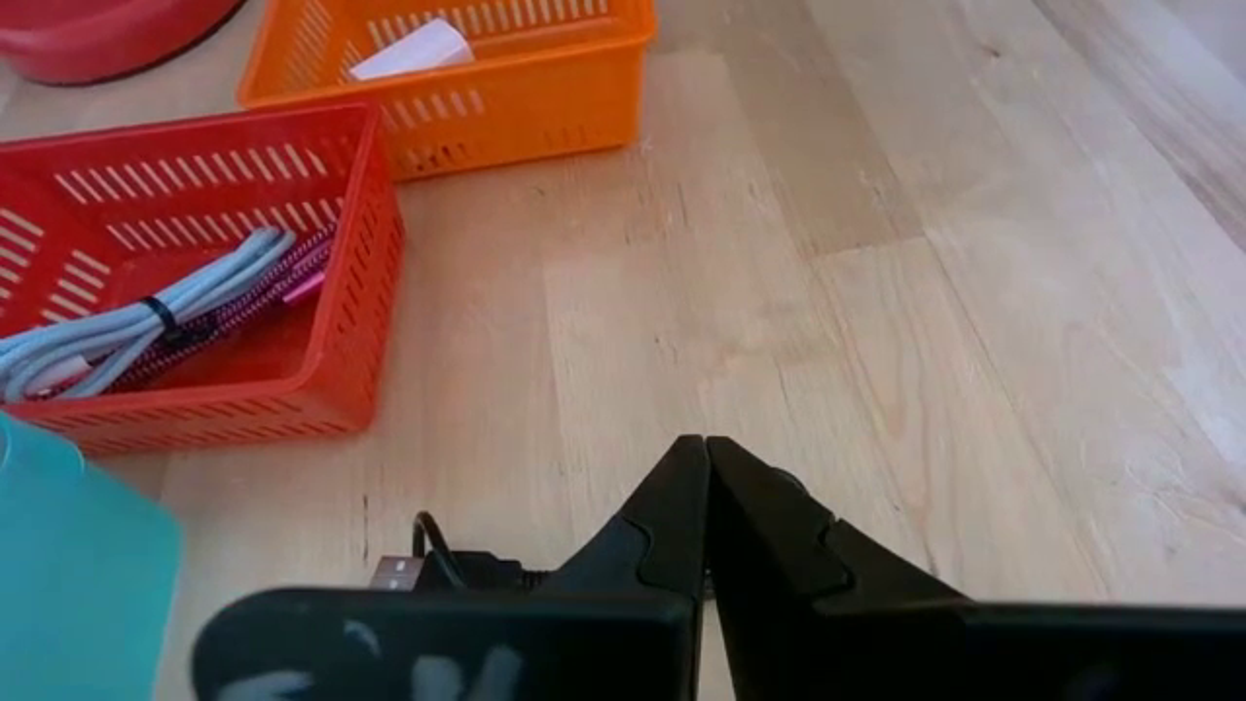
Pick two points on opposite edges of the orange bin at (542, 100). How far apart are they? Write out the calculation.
Real span ≈ 14.5 cm
Edge pixels: (240, 89), (639, 89)
Span in the image = 639 - 240 = 399 px
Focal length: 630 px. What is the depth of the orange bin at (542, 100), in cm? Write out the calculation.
Depth = focal length * real span / span in the image = 630 * 14.5 / 399 = 22.9 cm
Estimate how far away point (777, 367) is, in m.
0.211
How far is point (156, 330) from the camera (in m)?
0.212
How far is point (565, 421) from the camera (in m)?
0.210
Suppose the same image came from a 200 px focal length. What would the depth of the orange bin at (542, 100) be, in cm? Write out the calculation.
Depth = focal length * real span / span in the image = 200 * 14.5 / 399 = 7.3 cm
